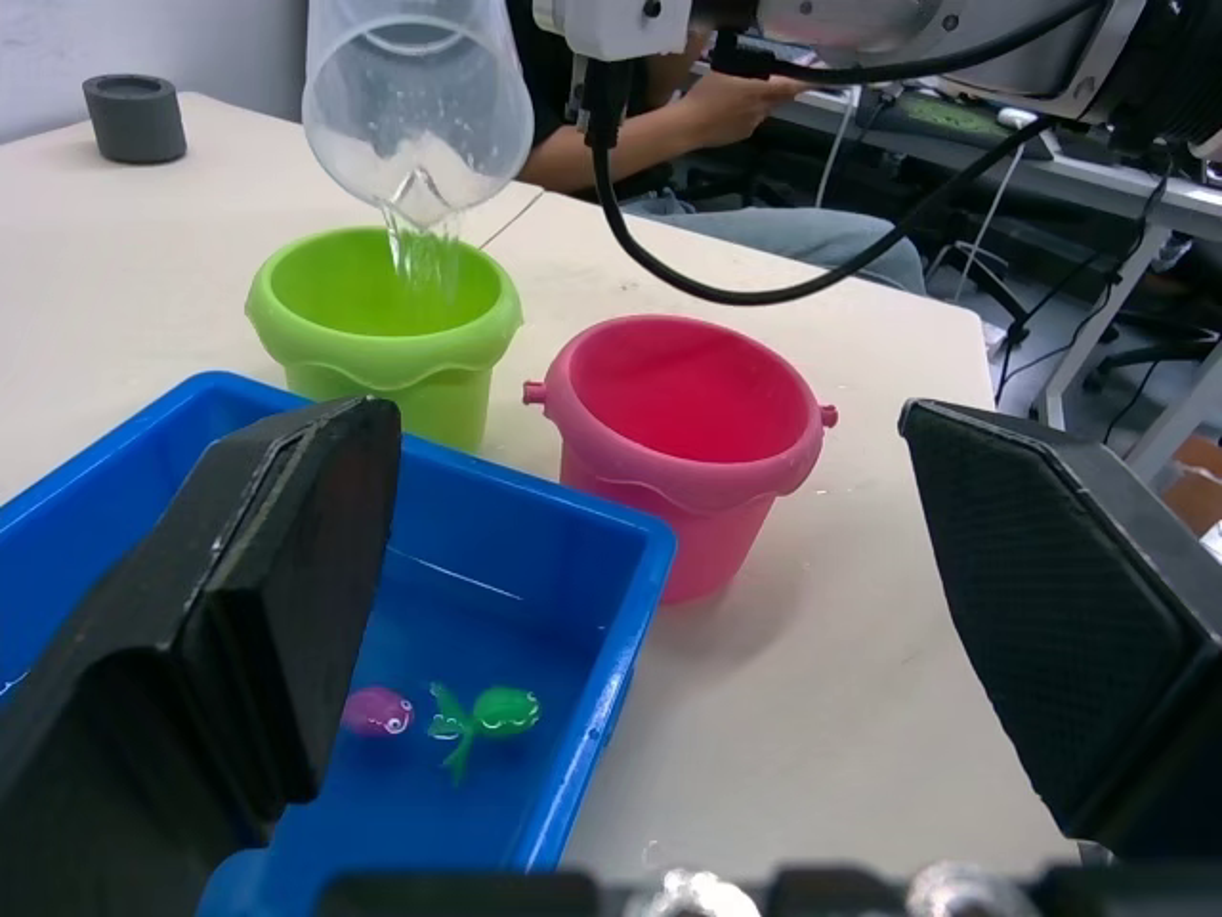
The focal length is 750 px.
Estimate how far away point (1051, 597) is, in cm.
7.0
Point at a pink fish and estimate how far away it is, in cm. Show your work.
Location: (377, 711)
Endpoints: (378, 686), (378, 736)
Apparent span = 736 − 686 = 50 px
Real span ≈ 1.6 cm
Distance from the camera = focal length × real span ÷ apparent span = 750 × 1.6 ÷ 50 = 24.0 cm
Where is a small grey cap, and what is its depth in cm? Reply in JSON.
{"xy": [136, 117], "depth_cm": 58.9}
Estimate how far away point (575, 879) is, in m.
0.045
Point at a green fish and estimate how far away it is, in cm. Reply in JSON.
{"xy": [499, 711], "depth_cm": 25.4}
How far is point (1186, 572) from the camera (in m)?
0.060
